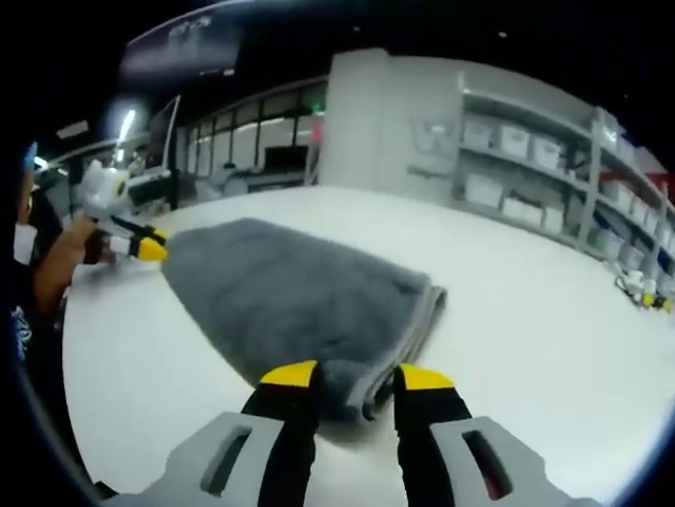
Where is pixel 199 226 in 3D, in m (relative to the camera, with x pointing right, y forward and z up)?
(-0.336, 0.406, 0.083)

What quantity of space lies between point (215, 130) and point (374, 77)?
165.03 inches

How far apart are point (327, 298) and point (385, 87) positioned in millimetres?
3046

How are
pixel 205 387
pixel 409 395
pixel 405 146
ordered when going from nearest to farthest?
pixel 409 395, pixel 205 387, pixel 405 146

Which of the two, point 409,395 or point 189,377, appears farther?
point 189,377

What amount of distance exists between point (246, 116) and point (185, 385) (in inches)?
205.64

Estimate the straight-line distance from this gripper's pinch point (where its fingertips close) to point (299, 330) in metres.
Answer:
0.047

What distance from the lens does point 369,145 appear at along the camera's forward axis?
249.9 centimetres

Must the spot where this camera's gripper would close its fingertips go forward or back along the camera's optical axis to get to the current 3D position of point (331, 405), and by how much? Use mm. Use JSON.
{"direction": "back", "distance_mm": 37}

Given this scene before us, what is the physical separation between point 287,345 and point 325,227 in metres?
0.350

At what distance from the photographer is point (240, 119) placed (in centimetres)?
368.3

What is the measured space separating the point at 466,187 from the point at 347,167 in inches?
58.48

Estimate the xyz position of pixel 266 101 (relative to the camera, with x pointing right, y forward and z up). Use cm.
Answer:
(-170.4, 334.3, 322.0)

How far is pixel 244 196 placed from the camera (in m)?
0.761

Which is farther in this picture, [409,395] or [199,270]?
[199,270]

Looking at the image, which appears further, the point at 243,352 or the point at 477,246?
the point at 477,246

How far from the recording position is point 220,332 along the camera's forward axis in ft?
0.450

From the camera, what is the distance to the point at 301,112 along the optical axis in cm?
322.3

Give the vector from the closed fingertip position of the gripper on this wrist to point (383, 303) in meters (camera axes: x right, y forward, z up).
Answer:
(0.013, 0.043, 0.025)

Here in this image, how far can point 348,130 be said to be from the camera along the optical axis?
2.471 metres

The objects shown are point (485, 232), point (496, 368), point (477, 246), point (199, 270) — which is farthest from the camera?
point (485, 232)

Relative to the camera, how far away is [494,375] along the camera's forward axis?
0.448 ft

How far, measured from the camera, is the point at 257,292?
0.168m

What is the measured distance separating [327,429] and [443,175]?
2.747 m

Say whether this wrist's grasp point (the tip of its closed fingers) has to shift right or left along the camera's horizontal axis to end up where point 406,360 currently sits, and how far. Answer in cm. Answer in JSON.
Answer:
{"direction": "right", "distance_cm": 2.5}

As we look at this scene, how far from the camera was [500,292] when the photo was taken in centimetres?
26.3

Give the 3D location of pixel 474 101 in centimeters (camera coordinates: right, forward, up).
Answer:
(122.2, 155.0, 162.2)
